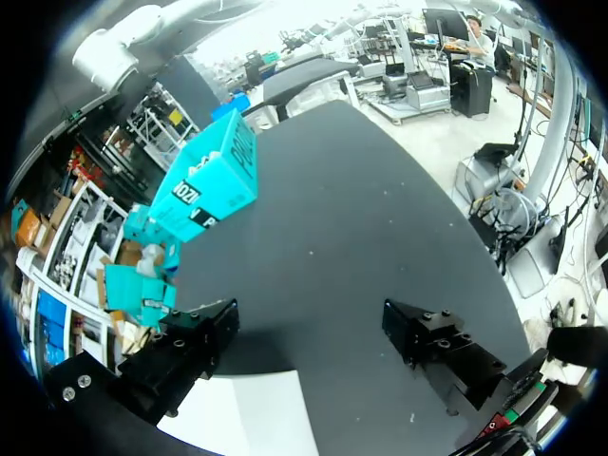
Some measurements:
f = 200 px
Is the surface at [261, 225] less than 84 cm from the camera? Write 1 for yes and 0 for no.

1

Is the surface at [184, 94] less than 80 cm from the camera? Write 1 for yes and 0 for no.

0

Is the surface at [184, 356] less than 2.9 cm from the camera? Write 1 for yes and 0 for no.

0

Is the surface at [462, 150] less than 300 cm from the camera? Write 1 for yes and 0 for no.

1

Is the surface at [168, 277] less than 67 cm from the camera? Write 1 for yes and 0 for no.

0

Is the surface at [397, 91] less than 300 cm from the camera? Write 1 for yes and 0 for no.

1

